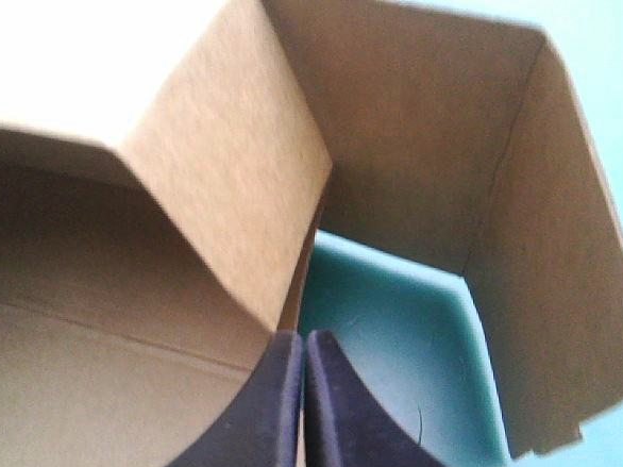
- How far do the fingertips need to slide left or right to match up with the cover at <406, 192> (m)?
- right: 0.055 m
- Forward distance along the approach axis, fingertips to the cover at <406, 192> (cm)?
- 15.7 cm
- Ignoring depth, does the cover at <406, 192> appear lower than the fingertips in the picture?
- no
